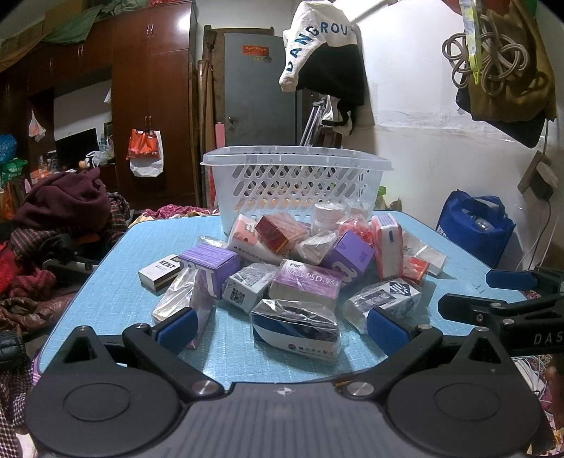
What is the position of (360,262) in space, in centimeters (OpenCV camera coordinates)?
(7.5, 1.1, 24.6)

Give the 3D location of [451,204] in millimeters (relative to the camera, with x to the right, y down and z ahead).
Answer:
(525, -142, 685)

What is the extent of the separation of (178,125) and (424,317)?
2.427m

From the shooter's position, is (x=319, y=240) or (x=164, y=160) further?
(x=164, y=160)

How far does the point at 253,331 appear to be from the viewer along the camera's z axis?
8.34 inches

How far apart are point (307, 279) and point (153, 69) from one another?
253.8 centimetres

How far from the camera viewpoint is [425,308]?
24.7 cm

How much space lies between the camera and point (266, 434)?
45mm

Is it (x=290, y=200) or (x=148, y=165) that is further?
(x=148, y=165)

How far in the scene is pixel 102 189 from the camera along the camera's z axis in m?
0.905

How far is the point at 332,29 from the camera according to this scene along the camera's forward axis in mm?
1061

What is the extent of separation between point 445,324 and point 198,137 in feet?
8.723

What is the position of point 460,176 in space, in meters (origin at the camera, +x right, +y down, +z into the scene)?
(0.620, -0.258, 0.733)

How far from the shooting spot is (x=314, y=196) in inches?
14.64

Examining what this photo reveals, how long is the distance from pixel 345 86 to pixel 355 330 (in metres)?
1.371

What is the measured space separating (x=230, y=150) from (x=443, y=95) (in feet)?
2.717

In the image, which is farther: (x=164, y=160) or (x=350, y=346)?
(x=164, y=160)

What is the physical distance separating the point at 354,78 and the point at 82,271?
1.553 m

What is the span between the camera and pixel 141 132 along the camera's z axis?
1.950 metres

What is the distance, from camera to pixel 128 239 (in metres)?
0.397

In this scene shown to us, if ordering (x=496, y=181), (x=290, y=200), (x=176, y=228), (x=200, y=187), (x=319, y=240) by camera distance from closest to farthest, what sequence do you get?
(x=319, y=240) → (x=290, y=200) → (x=176, y=228) → (x=496, y=181) → (x=200, y=187)

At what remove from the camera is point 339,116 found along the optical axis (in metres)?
1.314

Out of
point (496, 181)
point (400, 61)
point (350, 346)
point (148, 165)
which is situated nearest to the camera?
point (350, 346)
